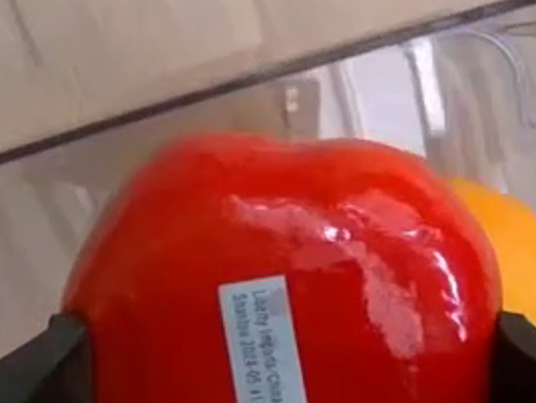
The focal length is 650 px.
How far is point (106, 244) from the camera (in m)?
0.100
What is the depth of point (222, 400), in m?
0.090
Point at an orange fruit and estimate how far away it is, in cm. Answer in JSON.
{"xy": [535, 274], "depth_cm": 17.5}
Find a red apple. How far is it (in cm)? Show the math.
Pixel: (285, 334)
Opposite edges: (90, 336), (489, 351)
Apparent size = √((489 − 90)² + (351 − 336)²) = 399 px
True size ≈ 5.8 cm
Distance = focal length × true size / apparent size = 650 × 5.8 / 399 = 9.4 cm
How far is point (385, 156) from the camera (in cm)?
9.9
